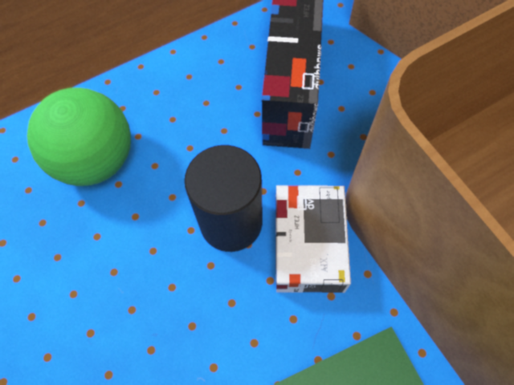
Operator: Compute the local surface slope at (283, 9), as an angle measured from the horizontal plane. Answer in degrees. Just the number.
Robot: 0
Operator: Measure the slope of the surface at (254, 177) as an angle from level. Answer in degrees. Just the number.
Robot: 0
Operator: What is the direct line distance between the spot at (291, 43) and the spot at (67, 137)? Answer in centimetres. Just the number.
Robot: 16
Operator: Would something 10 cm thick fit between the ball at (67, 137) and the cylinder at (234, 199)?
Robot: no
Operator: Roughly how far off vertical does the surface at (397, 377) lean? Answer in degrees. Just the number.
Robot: 90
